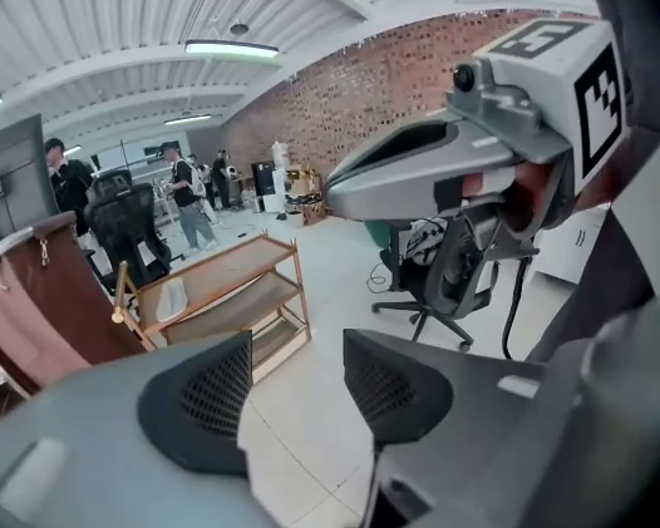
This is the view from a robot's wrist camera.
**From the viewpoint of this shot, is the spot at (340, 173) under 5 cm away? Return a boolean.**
False

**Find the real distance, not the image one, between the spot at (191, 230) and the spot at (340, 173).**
280 cm

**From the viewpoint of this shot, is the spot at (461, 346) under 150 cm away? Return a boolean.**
True

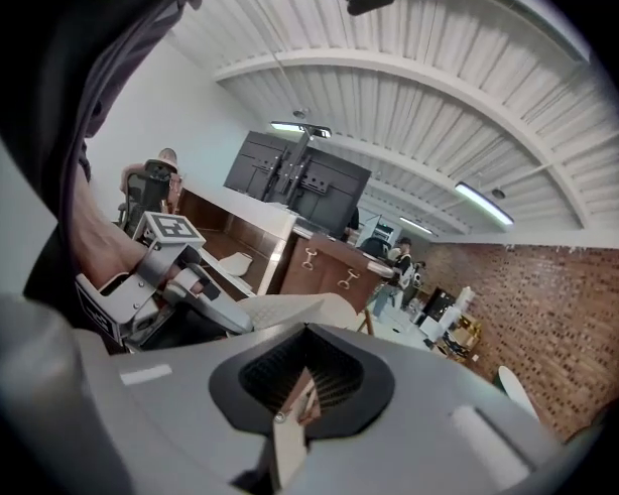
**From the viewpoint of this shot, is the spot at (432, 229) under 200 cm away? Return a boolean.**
False

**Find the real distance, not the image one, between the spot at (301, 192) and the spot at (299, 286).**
88 cm

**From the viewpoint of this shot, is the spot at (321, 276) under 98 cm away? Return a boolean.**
True

